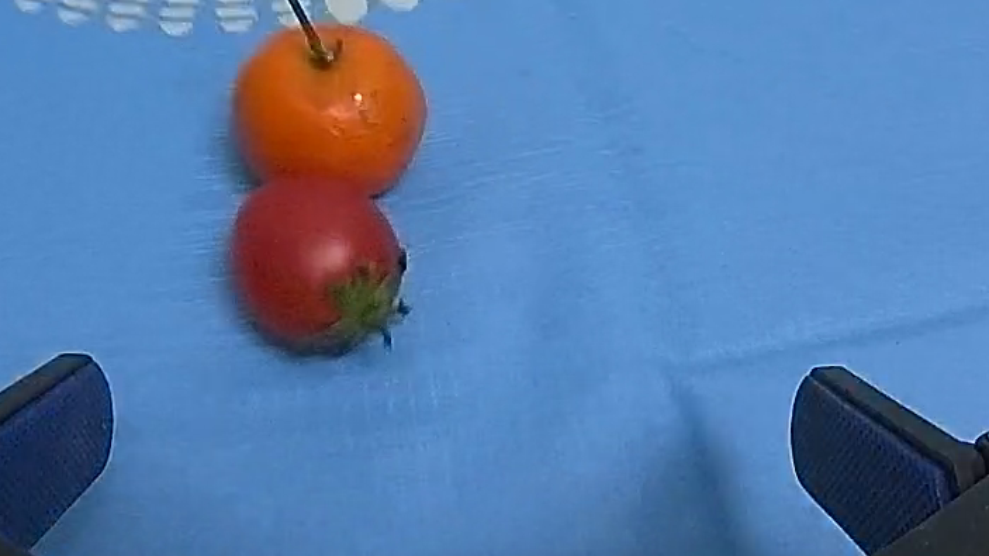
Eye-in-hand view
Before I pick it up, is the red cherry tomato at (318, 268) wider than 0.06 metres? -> no
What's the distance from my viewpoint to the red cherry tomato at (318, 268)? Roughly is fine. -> about 0.18 metres
